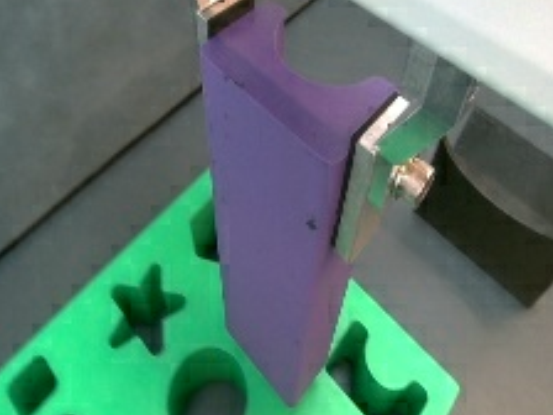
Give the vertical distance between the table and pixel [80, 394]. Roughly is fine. 5 cm.
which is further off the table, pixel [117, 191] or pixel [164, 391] Pixel [164, 391].
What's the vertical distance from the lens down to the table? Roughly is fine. 30 cm.
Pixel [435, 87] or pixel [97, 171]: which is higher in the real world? Pixel [435, 87].
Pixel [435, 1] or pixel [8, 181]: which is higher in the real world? Pixel [435, 1].
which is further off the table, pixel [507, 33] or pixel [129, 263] Pixel [507, 33].
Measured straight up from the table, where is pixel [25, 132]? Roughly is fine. 5 cm.
